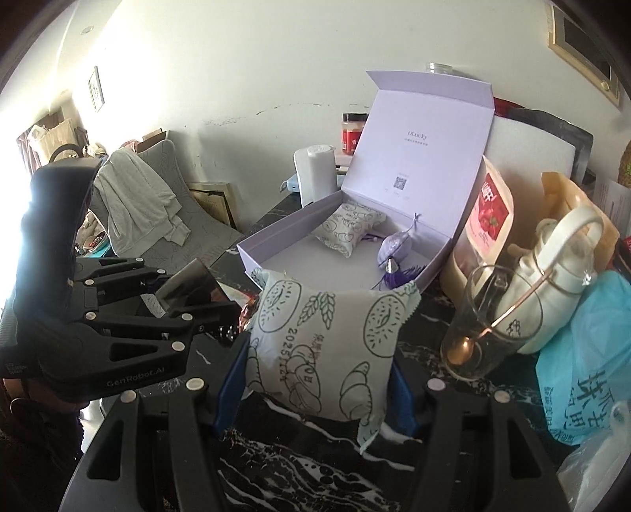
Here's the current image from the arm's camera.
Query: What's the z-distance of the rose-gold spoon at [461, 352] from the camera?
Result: The rose-gold spoon at [461, 352] appears at a camera distance of 20.1 centimetres.
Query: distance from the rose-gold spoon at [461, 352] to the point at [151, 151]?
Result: The 3D distance between the rose-gold spoon at [461, 352] and the point at [151, 151] comes to 110.5 centimetres.
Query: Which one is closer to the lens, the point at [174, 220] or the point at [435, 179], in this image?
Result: The point at [174, 220] and the point at [435, 179] differ in depth, and the closer of them is the point at [435, 179].
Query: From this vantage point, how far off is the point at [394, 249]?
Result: The distance between the lens and the point at [394, 249] is 31.4 centimetres.
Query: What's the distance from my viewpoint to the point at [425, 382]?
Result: The camera sees the point at [425, 382] at a depth of 7.4 centimetres.
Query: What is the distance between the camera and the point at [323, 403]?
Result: Along the camera's viewing axis, the point at [323, 403] is 8.8 centimetres out.
